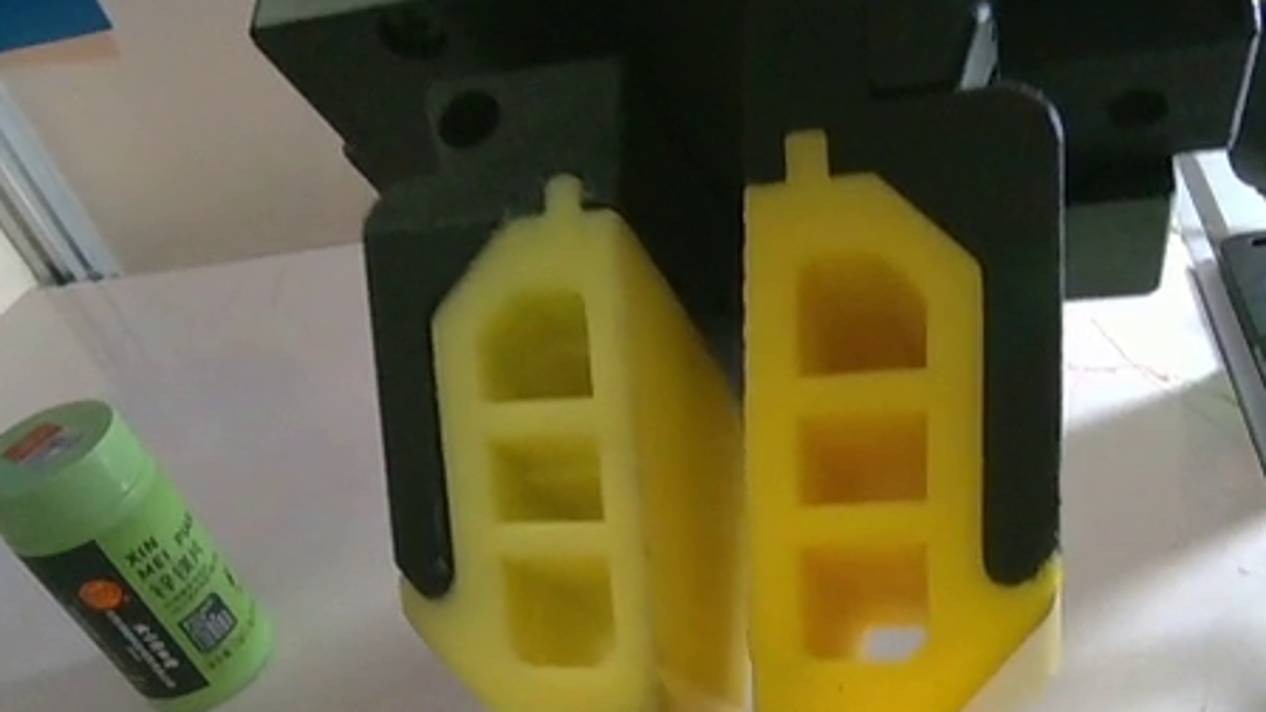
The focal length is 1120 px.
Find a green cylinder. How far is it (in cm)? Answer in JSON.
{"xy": [72, 493], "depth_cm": 33.7}
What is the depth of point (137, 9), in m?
0.69
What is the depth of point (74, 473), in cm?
33.6
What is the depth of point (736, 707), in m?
0.12
